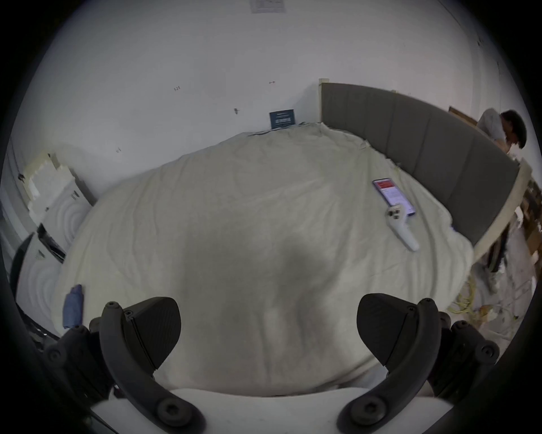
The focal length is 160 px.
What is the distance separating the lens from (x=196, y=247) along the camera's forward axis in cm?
39.2

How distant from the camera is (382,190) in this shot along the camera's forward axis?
42.2 centimetres

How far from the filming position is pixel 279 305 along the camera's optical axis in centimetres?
27.4

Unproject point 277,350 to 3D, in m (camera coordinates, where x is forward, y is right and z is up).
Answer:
(0.217, 0.011, -0.232)

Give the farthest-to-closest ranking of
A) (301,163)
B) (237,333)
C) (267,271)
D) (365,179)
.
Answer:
(301,163), (365,179), (267,271), (237,333)

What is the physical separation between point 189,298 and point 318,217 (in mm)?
367

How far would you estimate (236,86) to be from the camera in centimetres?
78.6

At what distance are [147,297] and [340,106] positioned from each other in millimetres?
1139

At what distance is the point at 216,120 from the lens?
91.1 cm

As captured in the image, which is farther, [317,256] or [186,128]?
[186,128]

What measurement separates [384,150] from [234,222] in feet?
2.075

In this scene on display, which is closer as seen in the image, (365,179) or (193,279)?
(193,279)

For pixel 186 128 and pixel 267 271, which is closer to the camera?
pixel 267 271

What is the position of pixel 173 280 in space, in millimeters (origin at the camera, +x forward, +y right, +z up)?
(332, -243, -158)

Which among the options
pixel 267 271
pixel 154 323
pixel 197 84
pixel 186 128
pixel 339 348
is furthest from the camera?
pixel 186 128

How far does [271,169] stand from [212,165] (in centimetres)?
30.9

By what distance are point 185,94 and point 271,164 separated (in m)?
0.806

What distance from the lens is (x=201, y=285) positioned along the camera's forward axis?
1.050ft

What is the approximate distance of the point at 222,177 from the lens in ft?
1.968

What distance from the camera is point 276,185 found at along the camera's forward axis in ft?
1.666

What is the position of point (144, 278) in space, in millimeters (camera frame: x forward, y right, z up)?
(337, -356, -171)

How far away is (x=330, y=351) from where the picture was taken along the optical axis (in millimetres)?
200

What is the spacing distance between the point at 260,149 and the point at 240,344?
2.490 ft
